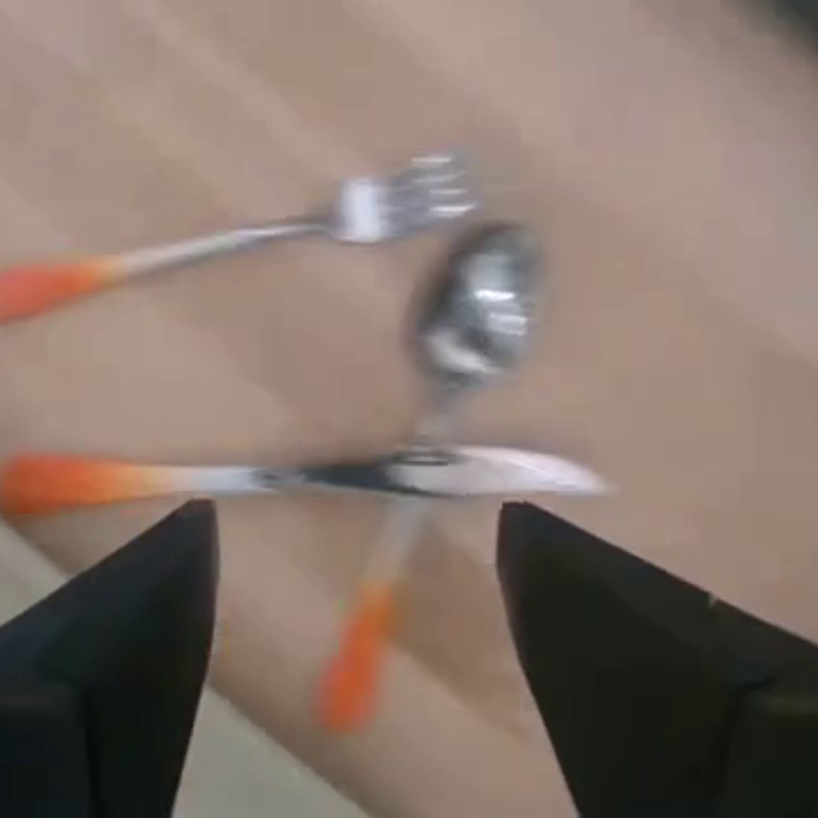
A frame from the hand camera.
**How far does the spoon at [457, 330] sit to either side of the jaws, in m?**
Right by 0.047 m

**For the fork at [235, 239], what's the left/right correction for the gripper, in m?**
Left by 0.037 m

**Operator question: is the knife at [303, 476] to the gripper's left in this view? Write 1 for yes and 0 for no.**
1

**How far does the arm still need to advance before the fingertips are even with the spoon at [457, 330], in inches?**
6.9 in

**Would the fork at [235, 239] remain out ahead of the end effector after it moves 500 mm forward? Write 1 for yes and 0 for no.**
0

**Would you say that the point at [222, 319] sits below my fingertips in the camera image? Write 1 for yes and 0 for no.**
0

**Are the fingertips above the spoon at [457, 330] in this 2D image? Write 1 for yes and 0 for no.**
0

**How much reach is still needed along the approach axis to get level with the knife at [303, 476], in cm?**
16.2 cm

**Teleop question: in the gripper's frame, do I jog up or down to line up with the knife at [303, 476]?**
Down

